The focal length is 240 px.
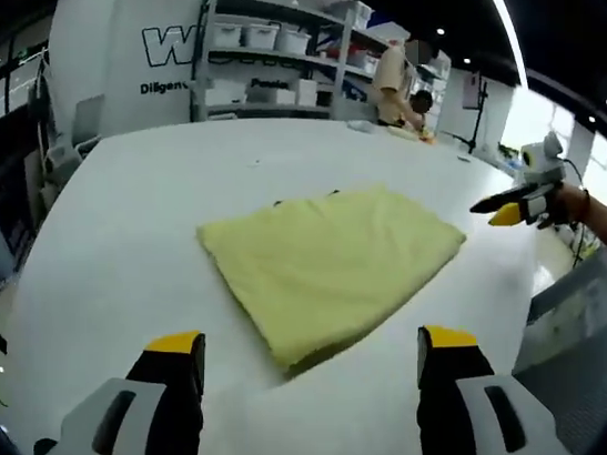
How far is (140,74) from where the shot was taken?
5.044 feet

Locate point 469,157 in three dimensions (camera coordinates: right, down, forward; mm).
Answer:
(1190, -504, 1322)

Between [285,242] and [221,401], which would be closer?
[221,401]

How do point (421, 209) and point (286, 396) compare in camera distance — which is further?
point (421, 209)

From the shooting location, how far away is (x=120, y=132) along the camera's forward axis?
170.6 centimetres

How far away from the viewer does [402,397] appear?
0.14 metres

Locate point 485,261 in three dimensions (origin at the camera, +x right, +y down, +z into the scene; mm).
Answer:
(307, 57, 308)

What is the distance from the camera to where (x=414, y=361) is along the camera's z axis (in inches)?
6.66

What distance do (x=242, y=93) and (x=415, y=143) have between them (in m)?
1.78

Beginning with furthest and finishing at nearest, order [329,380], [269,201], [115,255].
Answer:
[269,201]
[115,255]
[329,380]

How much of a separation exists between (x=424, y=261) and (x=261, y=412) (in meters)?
0.26

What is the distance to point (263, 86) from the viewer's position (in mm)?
2446

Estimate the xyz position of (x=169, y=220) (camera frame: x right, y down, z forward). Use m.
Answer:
(-0.187, -0.010, 0.290)

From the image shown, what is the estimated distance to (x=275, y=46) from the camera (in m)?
1.77

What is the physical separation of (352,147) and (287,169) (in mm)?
357

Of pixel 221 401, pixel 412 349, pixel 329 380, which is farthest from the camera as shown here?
pixel 412 349

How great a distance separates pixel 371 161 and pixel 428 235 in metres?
0.36

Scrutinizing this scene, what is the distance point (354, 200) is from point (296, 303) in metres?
0.24

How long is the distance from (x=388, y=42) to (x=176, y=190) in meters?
3.30

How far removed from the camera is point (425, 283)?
25.6 centimetres

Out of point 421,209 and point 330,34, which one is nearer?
point 421,209

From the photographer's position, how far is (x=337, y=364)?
16.6cm

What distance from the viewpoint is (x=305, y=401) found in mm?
137
